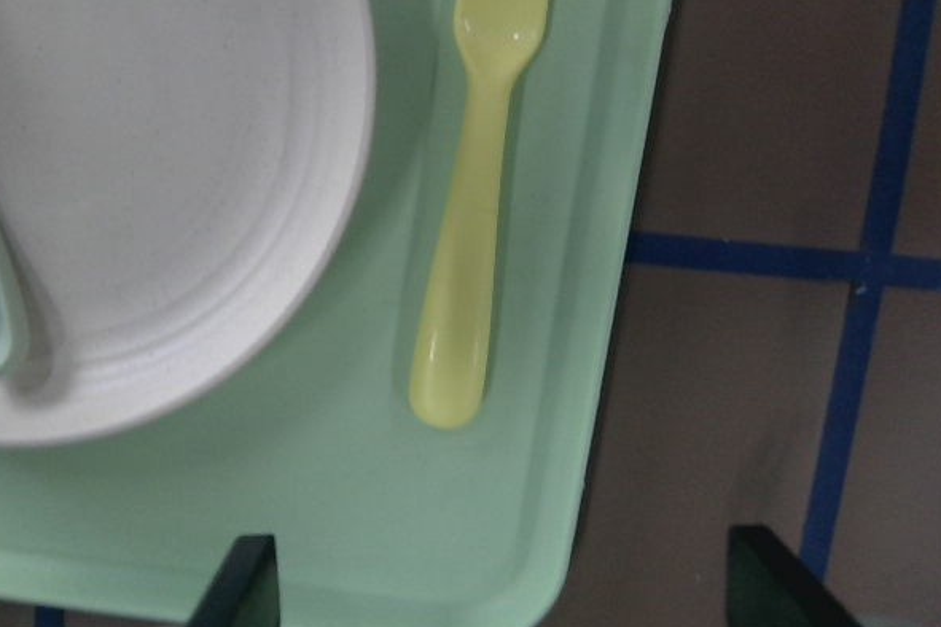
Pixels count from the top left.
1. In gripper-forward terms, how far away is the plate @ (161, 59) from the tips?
about 5.9 cm
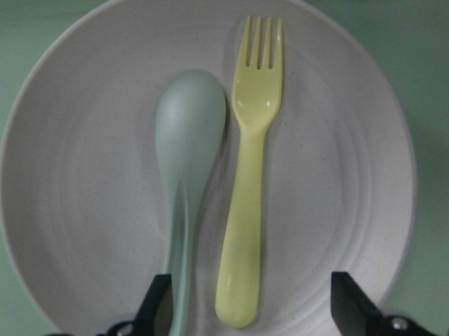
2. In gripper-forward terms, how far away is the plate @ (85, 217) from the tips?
about 1.9 cm
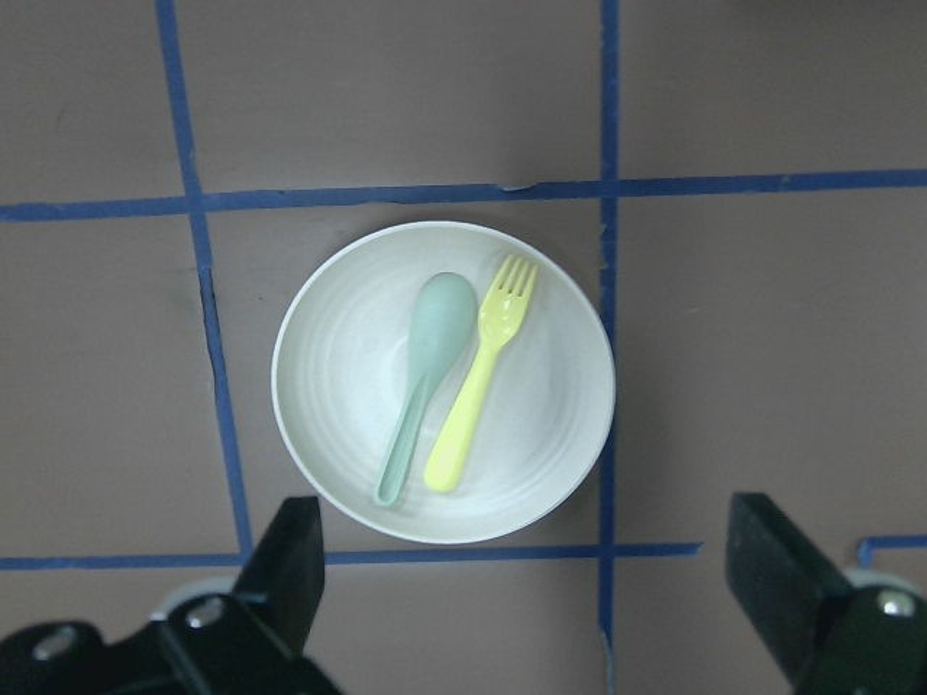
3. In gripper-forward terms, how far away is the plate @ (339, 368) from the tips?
about 26.0 cm
